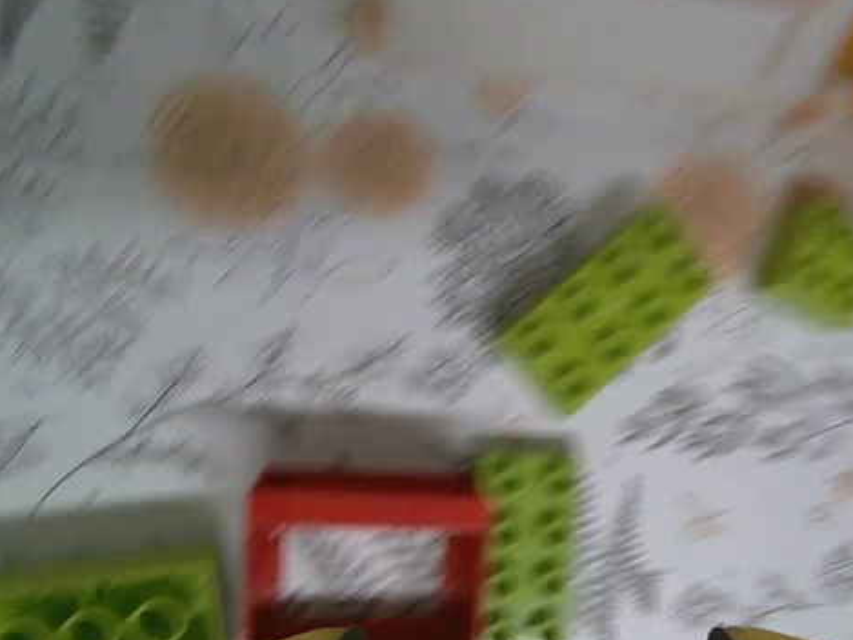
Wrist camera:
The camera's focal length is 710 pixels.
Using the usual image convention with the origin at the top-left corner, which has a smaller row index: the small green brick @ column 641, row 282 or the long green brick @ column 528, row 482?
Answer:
The small green brick.
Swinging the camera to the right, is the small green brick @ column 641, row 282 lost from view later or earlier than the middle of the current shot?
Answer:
Later.
